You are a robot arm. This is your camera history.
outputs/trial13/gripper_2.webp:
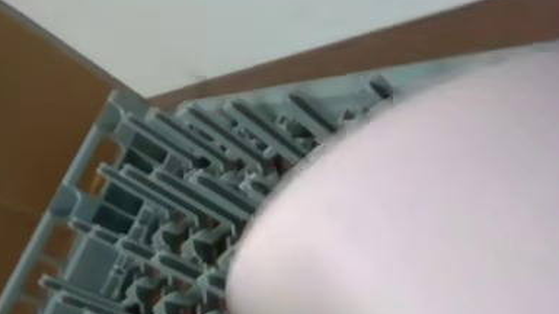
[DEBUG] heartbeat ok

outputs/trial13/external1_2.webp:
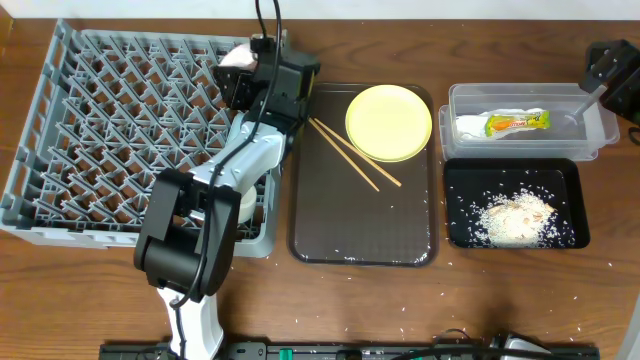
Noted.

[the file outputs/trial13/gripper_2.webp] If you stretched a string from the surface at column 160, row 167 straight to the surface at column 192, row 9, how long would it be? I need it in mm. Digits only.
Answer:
160
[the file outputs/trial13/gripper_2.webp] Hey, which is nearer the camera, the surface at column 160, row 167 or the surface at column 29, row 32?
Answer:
surface at column 160, row 167
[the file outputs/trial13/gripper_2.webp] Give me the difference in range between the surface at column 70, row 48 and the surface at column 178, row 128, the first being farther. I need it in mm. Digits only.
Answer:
206
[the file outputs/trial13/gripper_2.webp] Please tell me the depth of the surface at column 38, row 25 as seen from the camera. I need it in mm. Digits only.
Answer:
591
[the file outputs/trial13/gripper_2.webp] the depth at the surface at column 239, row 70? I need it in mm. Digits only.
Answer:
530
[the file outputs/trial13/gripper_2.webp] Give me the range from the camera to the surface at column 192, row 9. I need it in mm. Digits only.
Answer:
459
